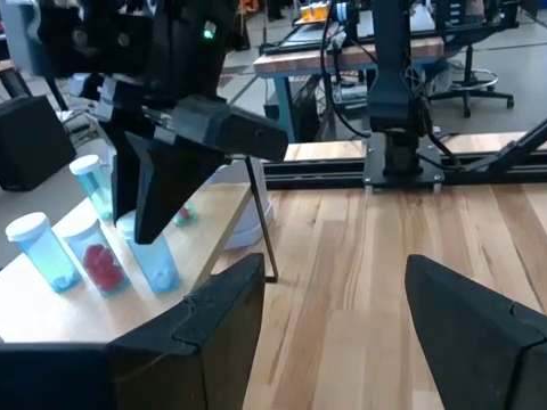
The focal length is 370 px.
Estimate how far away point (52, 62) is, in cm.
18.9
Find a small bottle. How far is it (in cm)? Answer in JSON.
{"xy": [29, 232], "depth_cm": 26.0}
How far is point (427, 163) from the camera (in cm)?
59.7
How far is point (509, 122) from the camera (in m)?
2.473
